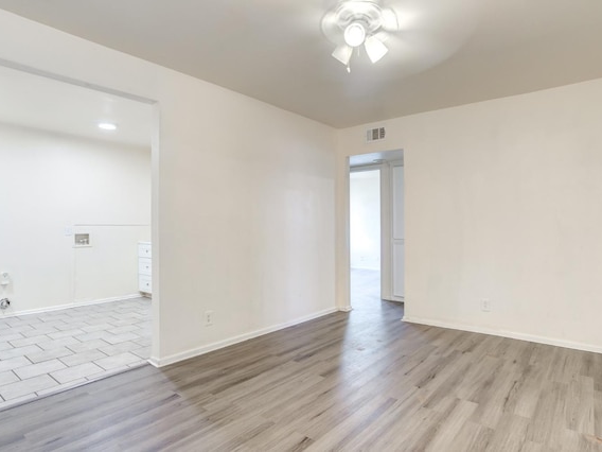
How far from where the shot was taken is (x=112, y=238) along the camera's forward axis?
222 inches

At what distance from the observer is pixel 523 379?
2.62 m

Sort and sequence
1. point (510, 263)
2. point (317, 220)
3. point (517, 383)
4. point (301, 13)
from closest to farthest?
point (301, 13)
point (517, 383)
point (510, 263)
point (317, 220)

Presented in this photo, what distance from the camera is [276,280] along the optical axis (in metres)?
3.97

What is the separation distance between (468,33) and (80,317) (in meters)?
5.11

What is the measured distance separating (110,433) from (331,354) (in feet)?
5.79

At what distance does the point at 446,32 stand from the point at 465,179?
6.25ft

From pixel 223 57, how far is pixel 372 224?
308 inches

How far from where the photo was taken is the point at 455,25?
7.43ft

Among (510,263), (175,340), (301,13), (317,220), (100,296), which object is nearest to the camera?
(301,13)

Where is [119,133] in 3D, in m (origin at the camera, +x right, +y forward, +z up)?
(-2.53, 5.03, 1.29)

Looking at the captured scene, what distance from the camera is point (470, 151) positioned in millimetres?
3829

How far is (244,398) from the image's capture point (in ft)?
7.83

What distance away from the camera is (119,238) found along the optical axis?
18.8ft

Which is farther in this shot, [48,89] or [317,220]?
[317,220]

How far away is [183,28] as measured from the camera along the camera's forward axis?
2.38m

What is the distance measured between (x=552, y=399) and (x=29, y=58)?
4046 mm

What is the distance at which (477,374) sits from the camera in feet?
8.95

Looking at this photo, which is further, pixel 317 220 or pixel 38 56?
pixel 317 220

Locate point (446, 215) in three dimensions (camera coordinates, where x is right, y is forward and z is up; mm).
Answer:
(1651, 3988, 115)

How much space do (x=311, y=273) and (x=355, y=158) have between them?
72.9 inches

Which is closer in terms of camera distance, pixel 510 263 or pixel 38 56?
pixel 38 56

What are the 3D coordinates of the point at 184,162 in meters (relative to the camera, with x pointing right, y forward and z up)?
(-1.01, 3.13, 0.55)
